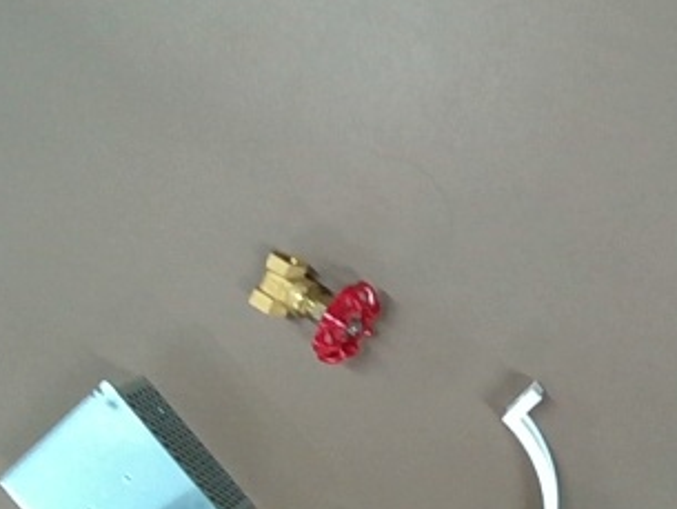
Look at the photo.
What is the distance between the camera and the spot at pixel (307, 385)? Report lengths in cm.
54.5 cm or so.

how far the spot at pixel (307, 385) from the spot at pixel (61, 14)
Report lengths in cm.
It comes to 27.7 cm.

How far is the spot at pixel (451, 458) to the spot at pixel (294, 63)? Report lengths in cm.
Straight line: 26.0 cm.

Compute the depth of the spot at pixel (451, 458) in camera coordinates. Report lengths in cm.
52.4 cm or so.

How far is the spot at pixel (245, 354) from where the picture was taken? Report lengths in cm.
The spot at pixel (245, 354) sits about 55.4 cm away.

Between the spot at pixel (334, 412) and the spot at pixel (263, 250), how far is it? Report lengths in cm.
Just about 11.0 cm.

